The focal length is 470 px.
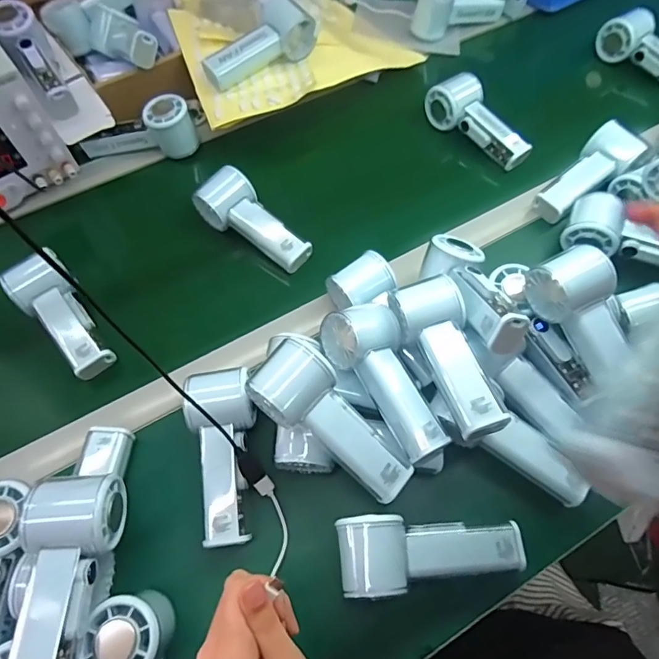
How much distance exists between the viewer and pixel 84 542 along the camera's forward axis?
0.340 metres

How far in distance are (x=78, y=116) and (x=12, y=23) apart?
130mm

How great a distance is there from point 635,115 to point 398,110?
390 millimetres

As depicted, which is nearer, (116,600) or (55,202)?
(116,600)

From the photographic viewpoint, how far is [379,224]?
0.842 metres

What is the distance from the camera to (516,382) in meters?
0.444

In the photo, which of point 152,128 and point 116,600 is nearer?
point 116,600

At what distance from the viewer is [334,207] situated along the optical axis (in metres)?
0.857

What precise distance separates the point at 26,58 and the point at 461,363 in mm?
631

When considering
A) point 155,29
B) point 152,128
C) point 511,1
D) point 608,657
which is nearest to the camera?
point 608,657

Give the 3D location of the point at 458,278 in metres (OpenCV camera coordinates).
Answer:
(0.127, -0.050, 0.458)

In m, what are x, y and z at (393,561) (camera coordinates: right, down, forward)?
(0.051, 0.184, 0.370)

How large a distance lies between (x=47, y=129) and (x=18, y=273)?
0.181 metres

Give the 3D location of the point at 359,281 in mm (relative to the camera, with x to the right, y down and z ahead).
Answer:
(31, -50, 477)

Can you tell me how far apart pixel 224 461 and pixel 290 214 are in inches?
22.55

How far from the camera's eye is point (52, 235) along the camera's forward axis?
2.152 ft

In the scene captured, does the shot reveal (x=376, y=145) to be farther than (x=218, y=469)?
Yes

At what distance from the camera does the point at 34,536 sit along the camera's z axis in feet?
1.105

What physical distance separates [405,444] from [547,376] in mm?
165

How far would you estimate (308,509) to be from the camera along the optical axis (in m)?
0.446

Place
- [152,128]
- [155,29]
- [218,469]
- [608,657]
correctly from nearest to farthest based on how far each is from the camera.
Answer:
[218,469] < [608,657] < [152,128] < [155,29]

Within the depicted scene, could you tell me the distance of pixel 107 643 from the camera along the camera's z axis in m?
0.349

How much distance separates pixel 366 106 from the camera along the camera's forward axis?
2.467ft
